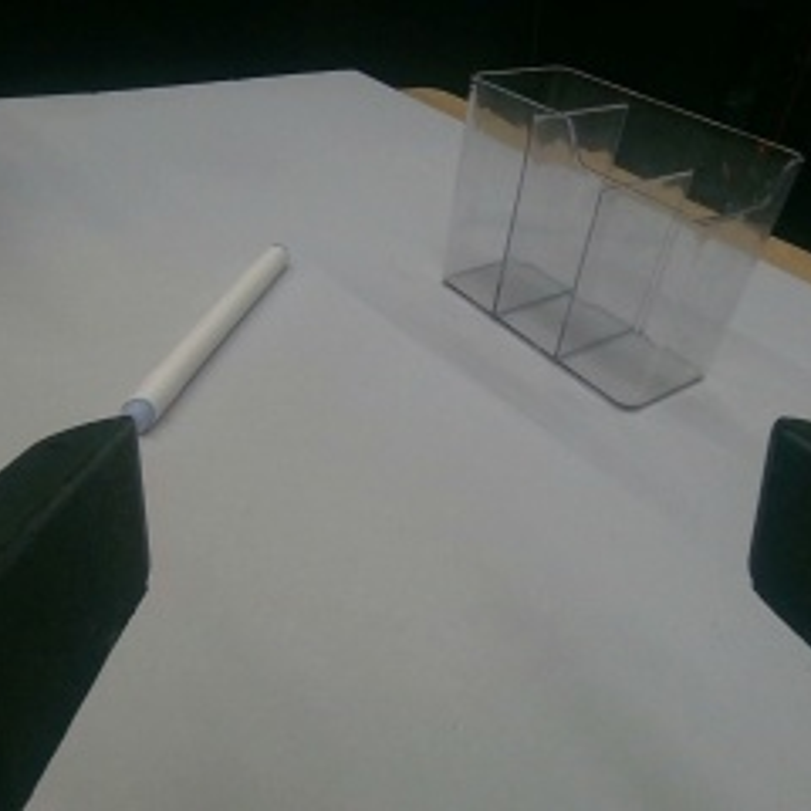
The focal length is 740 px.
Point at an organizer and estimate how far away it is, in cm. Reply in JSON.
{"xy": [616, 204], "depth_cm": 27.6}
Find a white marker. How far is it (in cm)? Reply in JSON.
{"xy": [160, 386], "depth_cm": 27.2}
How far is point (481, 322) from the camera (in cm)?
35.5
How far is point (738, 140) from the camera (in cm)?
29.0
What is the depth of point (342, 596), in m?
0.218
